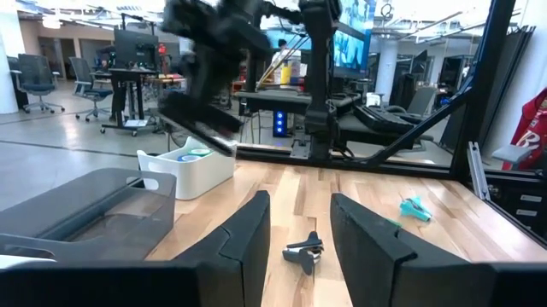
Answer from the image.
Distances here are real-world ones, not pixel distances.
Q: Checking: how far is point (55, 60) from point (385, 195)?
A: Point (55, 60) and point (385, 195) sit about 622.8 centimeters from each other.
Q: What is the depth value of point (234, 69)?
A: Seen from the camera, point (234, 69) lies at a depth of 35.1 centimeters.
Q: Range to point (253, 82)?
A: Seen from the camera, point (253, 82) lies at a depth of 151.5 centimeters.
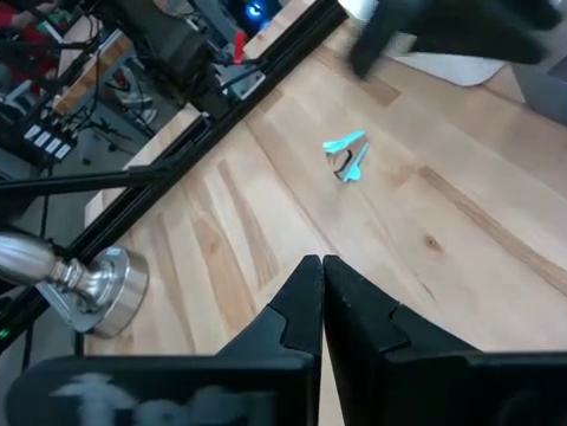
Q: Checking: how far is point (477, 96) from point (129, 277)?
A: Point (477, 96) and point (129, 277) sit about 46.6 centimeters from each other.
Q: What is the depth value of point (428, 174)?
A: Seen from the camera, point (428, 174) lies at a depth of 35.3 centimeters.
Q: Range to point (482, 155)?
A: Seen from the camera, point (482, 155) lies at a depth of 33.0 centimeters.
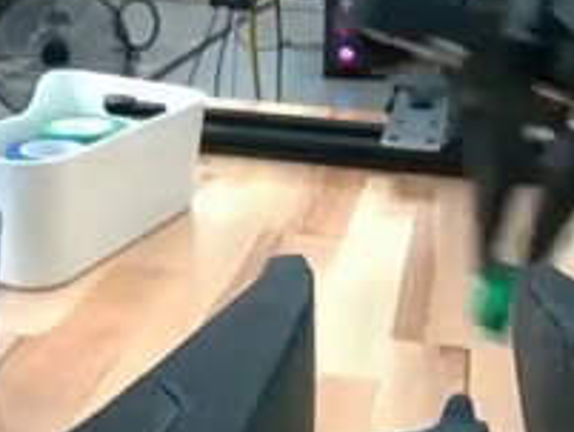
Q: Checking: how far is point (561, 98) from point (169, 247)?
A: Point (561, 98) and point (169, 247) sit about 33.9 centimeters from each other.
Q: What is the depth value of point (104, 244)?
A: Seen from the camera, point (104, 244) lies at a depth of 61.1 centimeters.
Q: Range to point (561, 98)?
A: Seen from the camera, point (561, 98) lies at a depth of 35.1 centimeters.
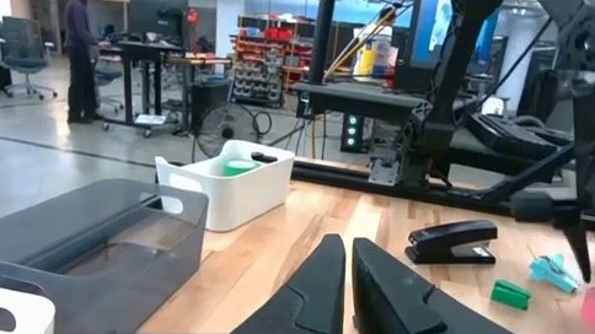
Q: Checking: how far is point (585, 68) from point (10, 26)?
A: Point (585, 68) and point (10, 26) sit about 535.2 centimeters from each other.
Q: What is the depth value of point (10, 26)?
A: Seen from the camera, point (10, 26) lies at a depth of 435.6 centimeters.
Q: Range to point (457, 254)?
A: Seen from the camera, point (457, 254) lies at a depth of 52.8 centimeters.
